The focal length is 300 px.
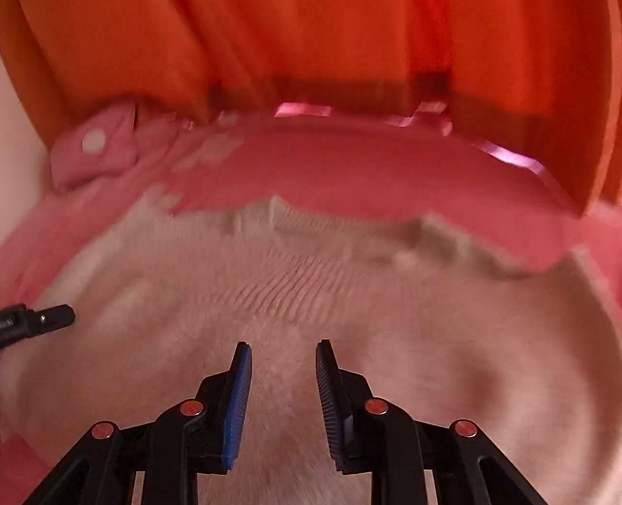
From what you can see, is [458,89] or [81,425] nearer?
[81,425]

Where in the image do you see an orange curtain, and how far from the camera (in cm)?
(283, 51), 37.0 cm

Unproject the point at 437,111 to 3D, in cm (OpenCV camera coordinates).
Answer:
(18.8, -20.6, 37.3)

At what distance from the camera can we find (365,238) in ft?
0.786

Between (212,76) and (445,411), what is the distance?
1.766 feet

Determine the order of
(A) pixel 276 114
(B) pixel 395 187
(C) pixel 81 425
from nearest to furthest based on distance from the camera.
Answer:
(C) pixel 81 425, (B) pixel 395 187, (A) pixel 276 114

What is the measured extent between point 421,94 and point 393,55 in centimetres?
7.3

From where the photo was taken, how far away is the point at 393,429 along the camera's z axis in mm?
63

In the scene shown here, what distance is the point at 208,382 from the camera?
0.275 feet

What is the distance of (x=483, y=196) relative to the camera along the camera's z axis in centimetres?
28.0

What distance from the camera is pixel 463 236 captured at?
21.3 centimetres

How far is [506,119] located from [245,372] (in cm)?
41.8

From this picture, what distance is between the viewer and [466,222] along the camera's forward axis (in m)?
0.251

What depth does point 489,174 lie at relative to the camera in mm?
313

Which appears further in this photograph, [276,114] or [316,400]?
[276,114]

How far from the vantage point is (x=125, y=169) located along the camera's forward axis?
0.466 m

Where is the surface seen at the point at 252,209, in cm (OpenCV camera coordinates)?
(-5.9, -4.4, 29.6)

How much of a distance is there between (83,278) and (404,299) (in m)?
0.310
